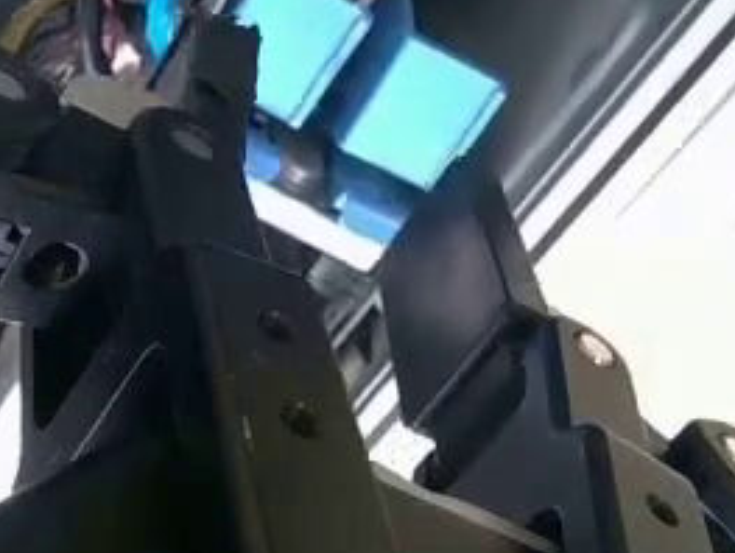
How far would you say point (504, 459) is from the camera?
4.45 inches

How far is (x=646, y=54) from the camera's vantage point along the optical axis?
198 mm

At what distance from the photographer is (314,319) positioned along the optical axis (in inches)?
3.57

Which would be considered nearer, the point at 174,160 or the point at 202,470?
the point at 202,470

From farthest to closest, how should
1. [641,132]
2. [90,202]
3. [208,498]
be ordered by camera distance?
[641,132], [90,202], [208,498]

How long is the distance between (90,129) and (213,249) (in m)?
0.03

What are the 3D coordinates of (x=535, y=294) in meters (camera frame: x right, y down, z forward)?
(0.019, 0.002, 0.128)

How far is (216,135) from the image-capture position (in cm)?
11.5

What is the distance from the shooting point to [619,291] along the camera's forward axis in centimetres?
43.2

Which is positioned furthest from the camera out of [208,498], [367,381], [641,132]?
[367,381]

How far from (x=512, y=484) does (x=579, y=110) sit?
11.9 cm

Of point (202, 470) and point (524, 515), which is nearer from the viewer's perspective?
point (202, 470)

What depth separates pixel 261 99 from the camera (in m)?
0.20

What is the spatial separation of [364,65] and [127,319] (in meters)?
0.12

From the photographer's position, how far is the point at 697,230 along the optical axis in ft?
1.36

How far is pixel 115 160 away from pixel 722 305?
36.9cm

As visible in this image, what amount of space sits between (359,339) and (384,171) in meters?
0.05

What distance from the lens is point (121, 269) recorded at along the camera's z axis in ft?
0.34

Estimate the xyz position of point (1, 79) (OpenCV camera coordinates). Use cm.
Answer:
(-3.5, -1.9, 10.1)

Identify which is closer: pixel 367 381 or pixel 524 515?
pixel 524 515

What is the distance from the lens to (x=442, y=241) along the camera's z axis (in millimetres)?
145

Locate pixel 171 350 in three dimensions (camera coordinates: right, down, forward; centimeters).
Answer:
(-1.6, 0.6, 8.7)

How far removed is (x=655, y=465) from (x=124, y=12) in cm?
18.5
